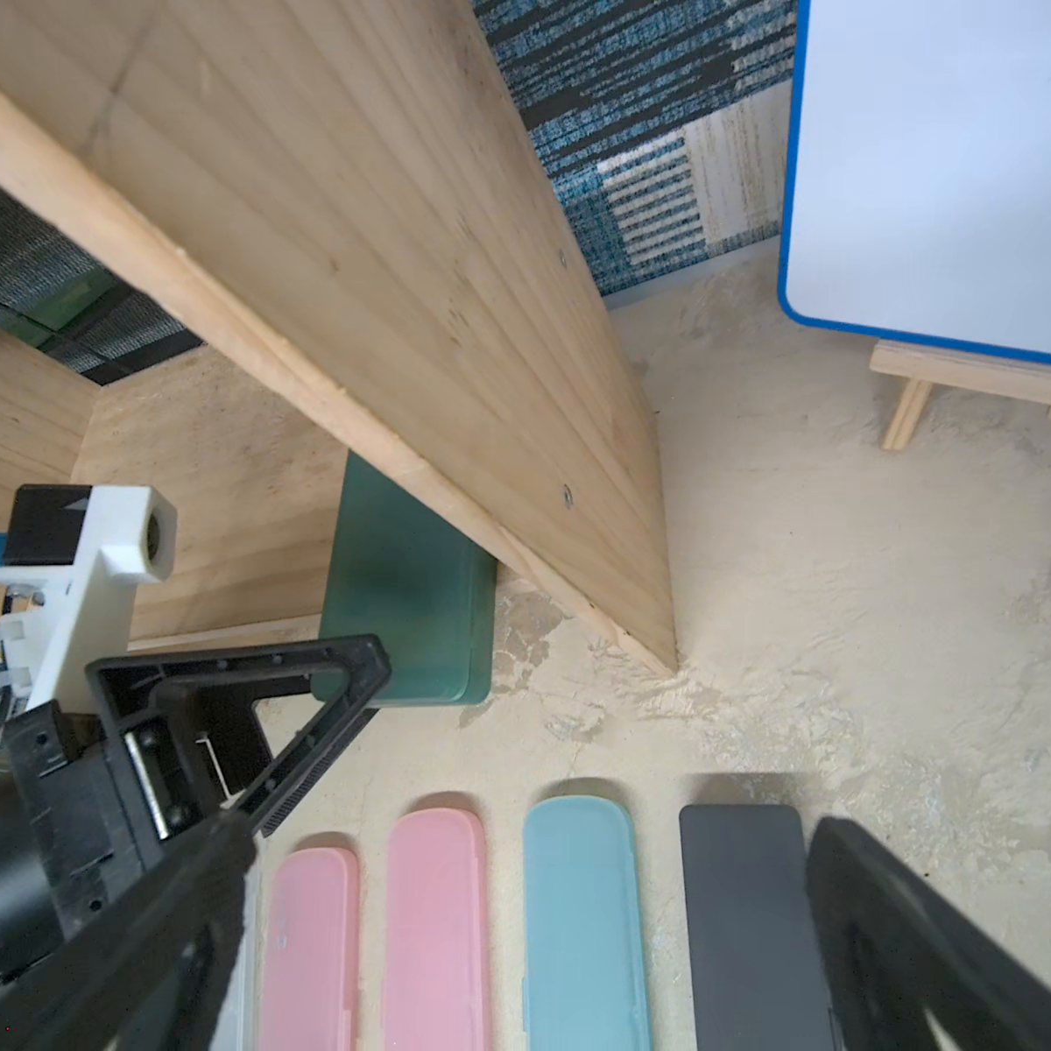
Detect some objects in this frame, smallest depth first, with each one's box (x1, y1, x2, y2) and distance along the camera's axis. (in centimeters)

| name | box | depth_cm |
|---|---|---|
| blue pencil case | [524, 796, 651, 1051] | 35.8 |
| pink pencil case | [383, 808, 490, 1051] | 40.2 |
| pink pencil case | [257, 848, 360, 1051] | 44.1 |

